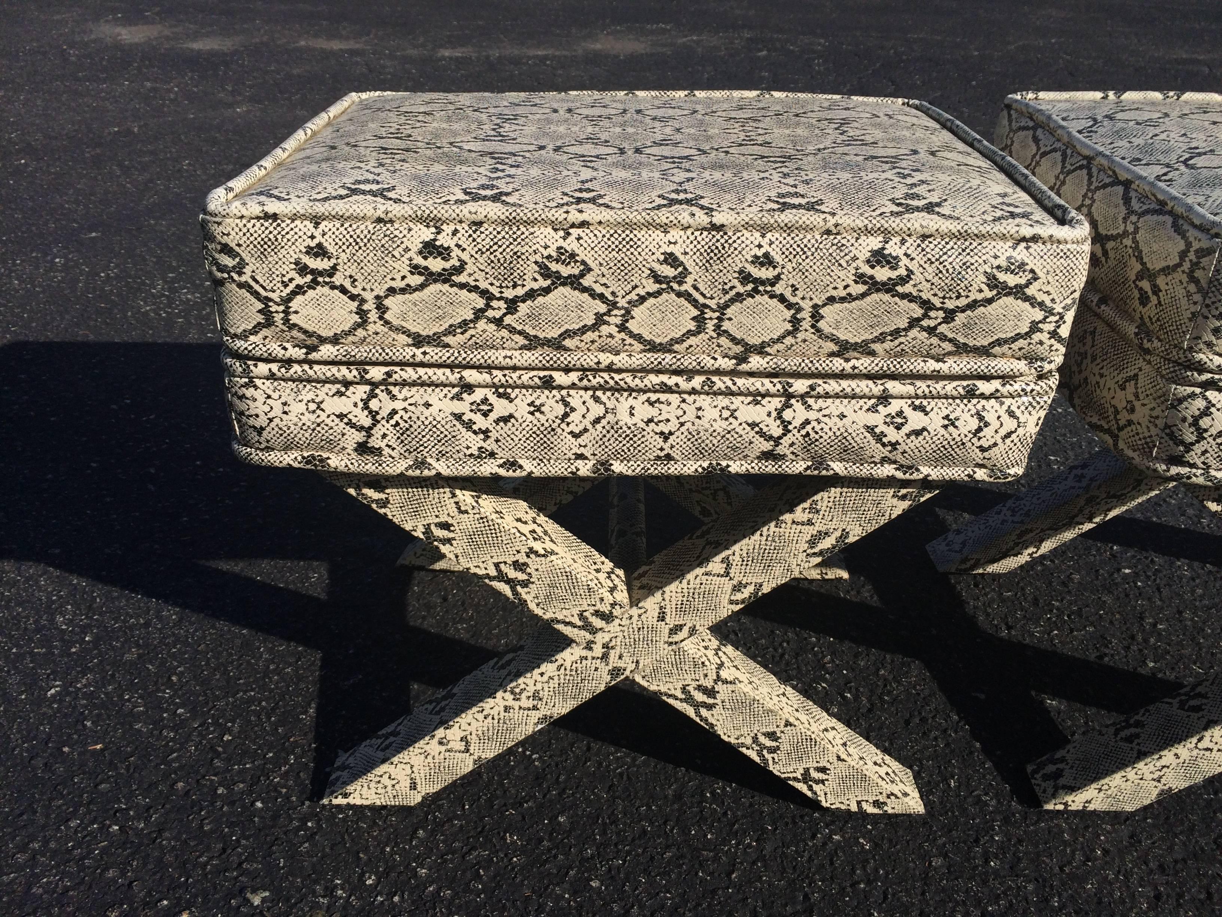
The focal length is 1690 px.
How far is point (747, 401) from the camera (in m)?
1.021
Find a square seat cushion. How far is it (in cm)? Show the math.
Location: (643, 287)
Edges: (215, 281), (1077, 293)
Size in the image = sqrt((1077 - 215)^2 + (293 - 281)^2) = 862 px
Real size: about 51.3 cm
Distance from the camera = focal length * real size / size in the image = 1690 * 51.3 / 862 = 100.6 cm
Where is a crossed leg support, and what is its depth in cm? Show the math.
Location: (626, 630)
Edges: (342, 757), (924, 498)
Size in the image = sqrt((924 - 342)^2 + (757 - 498)^2) = 637 px
Real size: about 43.2 cm
Distance from the camera = focal length * real size / size in the image = 1690 * 43.2 / 637 = 114.6 cm
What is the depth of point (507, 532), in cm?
109.3
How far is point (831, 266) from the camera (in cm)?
97.6
